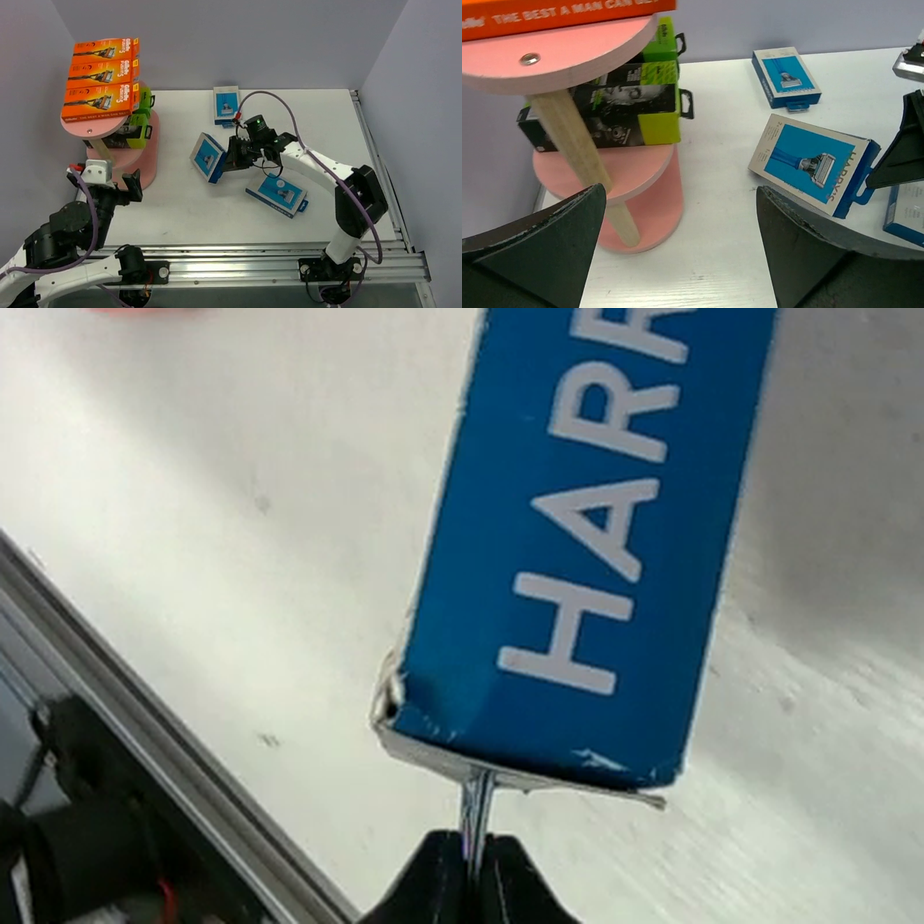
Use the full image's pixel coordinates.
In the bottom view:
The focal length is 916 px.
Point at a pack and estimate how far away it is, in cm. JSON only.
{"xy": [608, 489], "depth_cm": 11.0}
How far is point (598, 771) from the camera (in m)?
0.107
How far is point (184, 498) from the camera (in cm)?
42.0
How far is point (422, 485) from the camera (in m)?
0.318
